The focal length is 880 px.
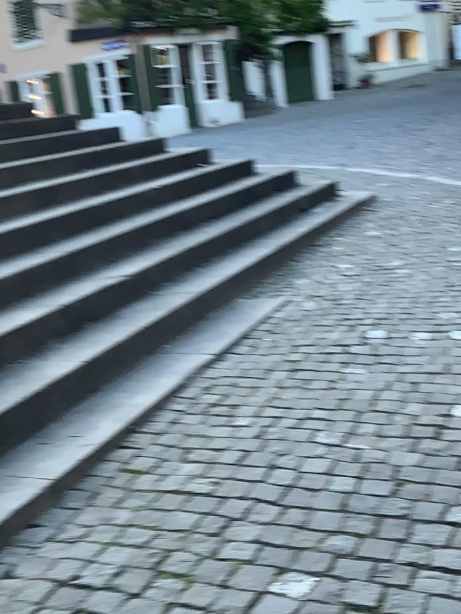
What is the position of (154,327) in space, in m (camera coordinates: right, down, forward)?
(-0.38, 0.10, 4.39)

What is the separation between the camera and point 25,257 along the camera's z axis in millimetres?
4667

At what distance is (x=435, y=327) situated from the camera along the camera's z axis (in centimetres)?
420

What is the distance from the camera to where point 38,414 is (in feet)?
11.1

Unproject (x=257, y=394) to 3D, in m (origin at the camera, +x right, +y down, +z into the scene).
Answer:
(0.11, 0.35, 3.62)

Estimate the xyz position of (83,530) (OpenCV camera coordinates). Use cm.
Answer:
(-44, 66, 269)

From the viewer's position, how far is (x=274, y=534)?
2.55 meters

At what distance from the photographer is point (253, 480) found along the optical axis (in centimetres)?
289

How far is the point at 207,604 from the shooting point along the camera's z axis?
2251 mm

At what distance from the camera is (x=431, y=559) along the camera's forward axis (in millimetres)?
2344

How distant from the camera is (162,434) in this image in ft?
10.8

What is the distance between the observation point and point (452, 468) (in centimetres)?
283
